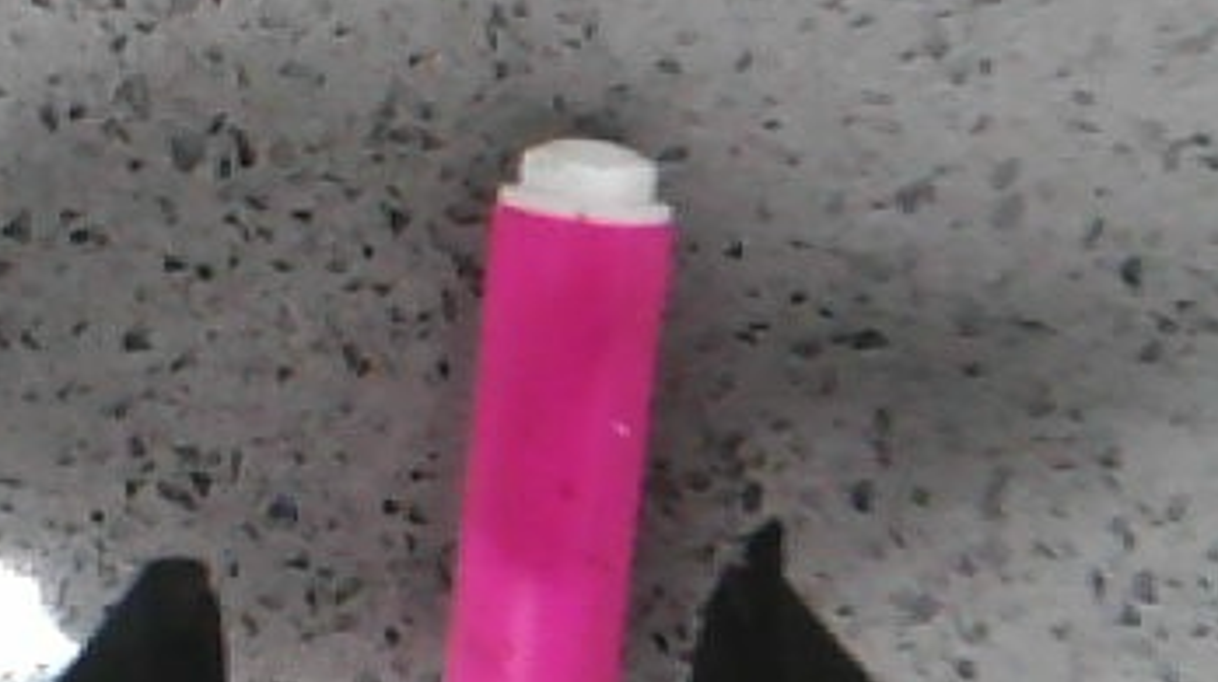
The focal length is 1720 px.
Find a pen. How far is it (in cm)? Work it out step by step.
Location: (551, 617)
Endpoints: (454, 619), (625, 637)
Apparent size = √((625 - 454)² + (637 - 619)²) = 172 px
Actual size ≈ 1.5 cm
Distance from the camera = focal length · actual size / apparent size = 1720 · 1.5 / 172 = 15.0 cm
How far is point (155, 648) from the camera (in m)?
0.097
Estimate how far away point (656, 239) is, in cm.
14.7
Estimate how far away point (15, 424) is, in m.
0.156
